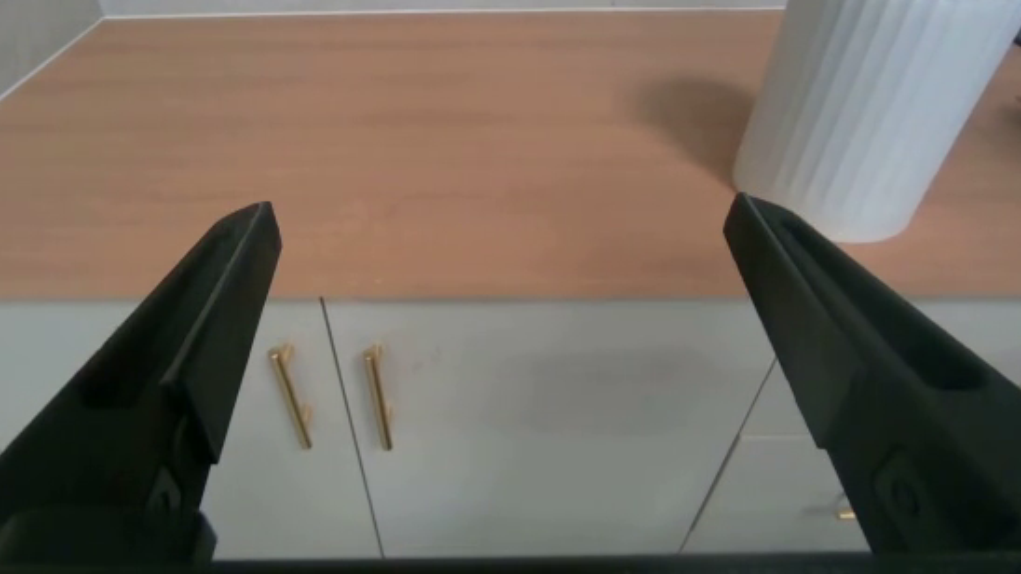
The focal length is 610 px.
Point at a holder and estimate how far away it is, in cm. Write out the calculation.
Pixel: (882, 81)
Edges: (782, 24), (966, 122)
Span in pixels = sqrt((966 - 782)^2 + (122 - 24)^2) = 208 px
Physical span: about 14.7 cm
Depth = focal length * physical span / span in pixels = 610 * 14.7 / 208 = 43.1 cm
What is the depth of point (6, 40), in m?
0.73
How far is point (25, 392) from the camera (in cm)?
58.1
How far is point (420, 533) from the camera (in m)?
0.81
